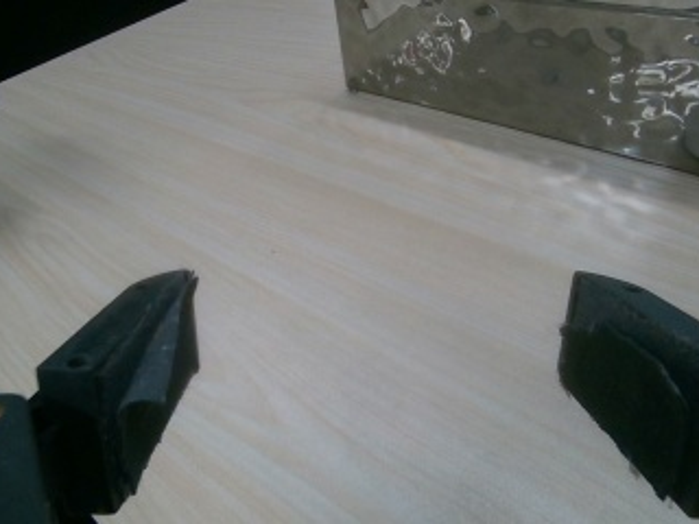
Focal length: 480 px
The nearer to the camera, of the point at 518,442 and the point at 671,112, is the point at 518,442.
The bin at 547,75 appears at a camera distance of 254mm.
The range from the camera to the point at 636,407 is 79mm.
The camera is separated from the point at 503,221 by 238mm.
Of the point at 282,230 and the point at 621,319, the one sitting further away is the point at 282,230.
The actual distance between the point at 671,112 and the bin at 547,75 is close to 61mm.
